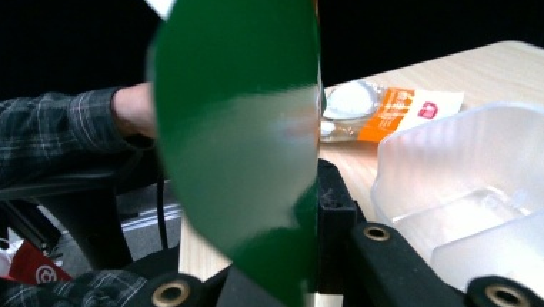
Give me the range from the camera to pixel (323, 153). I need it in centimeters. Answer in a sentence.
The image puts pixel (323, 153) at a depth of 39.7cm.
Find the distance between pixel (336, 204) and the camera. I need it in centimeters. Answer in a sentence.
The z-distance from the camera to pixel (336, 204) is 7.7cm.
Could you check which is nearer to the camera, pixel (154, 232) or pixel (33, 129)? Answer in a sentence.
Comparing pixel (154, 232) and pixel (33, 129), the smaller distance from the camera belongs to pixel (33, 129).
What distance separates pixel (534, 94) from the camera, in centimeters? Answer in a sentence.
Pixel (534, 94) is at a depth of 41.0cm.
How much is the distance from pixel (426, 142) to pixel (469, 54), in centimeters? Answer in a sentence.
Going straight from pixel (426, 142) to pixel (469, 54) covers 38.6cm.
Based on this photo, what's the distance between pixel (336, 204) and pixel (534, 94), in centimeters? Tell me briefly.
Straight-line distance, pixel (336, 204) to pixel (534, 94): 48.0cm.
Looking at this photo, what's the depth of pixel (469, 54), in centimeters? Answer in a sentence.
From the lens, pixel (469, 54) is about 54.0cm away.
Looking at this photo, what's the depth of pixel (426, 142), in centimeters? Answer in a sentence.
Pixel (426, 142) is at a depth of 26.2cm.
